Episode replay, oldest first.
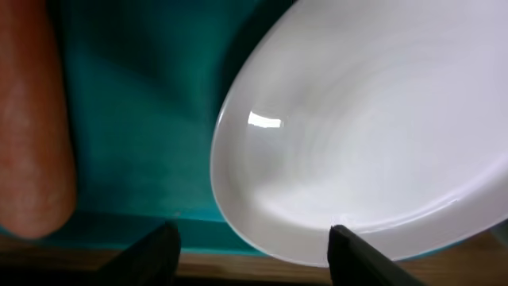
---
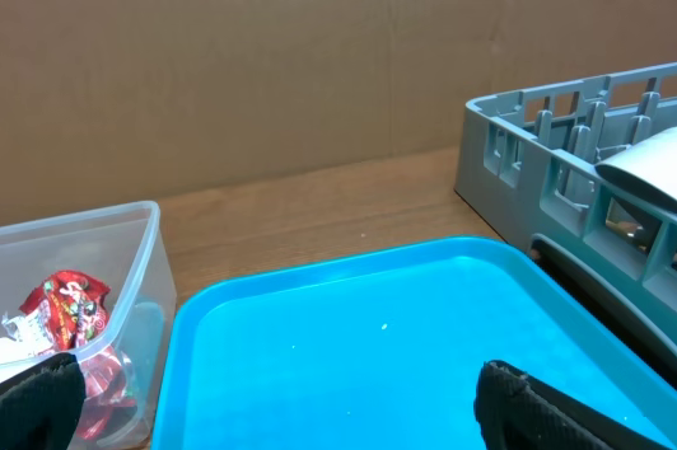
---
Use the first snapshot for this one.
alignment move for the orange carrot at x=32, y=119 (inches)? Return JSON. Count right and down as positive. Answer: {"right_in": -3.1, "down_in": -1.5}
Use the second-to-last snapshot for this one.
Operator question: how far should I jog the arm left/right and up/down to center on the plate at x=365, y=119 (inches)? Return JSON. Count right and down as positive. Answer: {"right_in": 2.2, "down_in": -1.1}
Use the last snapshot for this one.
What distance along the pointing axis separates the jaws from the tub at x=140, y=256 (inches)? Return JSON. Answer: {"estimate_in": 7.1}
